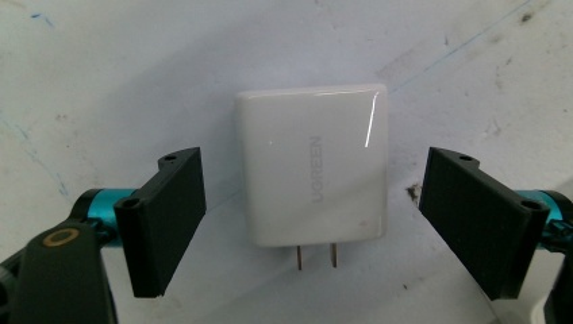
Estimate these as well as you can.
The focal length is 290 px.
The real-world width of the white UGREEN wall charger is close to 4.2cm.
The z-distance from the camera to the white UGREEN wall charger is 8.5cm.
